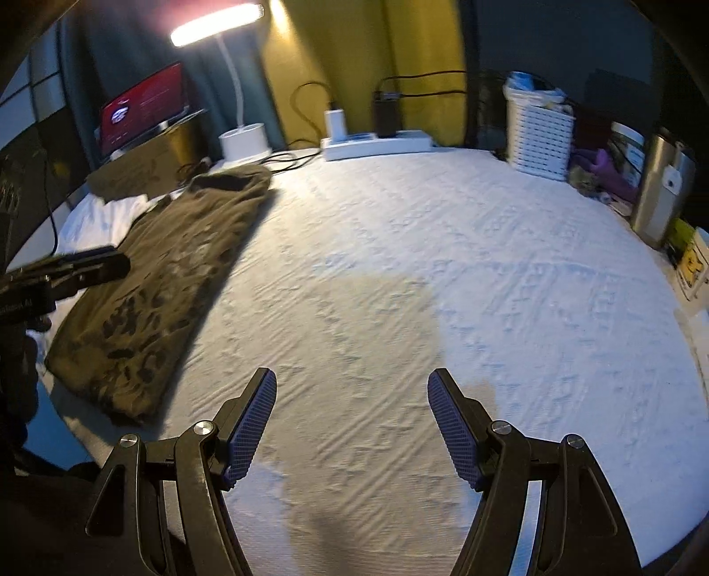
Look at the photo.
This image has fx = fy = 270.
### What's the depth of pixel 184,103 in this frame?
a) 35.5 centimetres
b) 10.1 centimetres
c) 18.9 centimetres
a

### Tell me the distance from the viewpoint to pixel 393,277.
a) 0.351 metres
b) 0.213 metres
b

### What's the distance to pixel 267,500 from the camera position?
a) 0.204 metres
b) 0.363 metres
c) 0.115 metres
c

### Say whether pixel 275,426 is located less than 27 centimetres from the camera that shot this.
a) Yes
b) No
a

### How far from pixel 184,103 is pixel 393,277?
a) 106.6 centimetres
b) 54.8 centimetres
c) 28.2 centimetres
b

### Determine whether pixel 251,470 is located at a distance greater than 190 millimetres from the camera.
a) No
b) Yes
a

